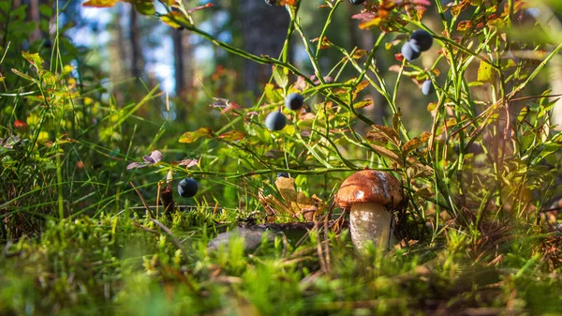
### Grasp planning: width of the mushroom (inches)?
1.4 inches

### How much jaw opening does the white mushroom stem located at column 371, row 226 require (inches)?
1.1 inches

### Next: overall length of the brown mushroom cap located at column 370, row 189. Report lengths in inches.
1.5 inches

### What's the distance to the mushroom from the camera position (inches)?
13.8 inches

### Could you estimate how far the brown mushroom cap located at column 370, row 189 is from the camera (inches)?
13.4 inches

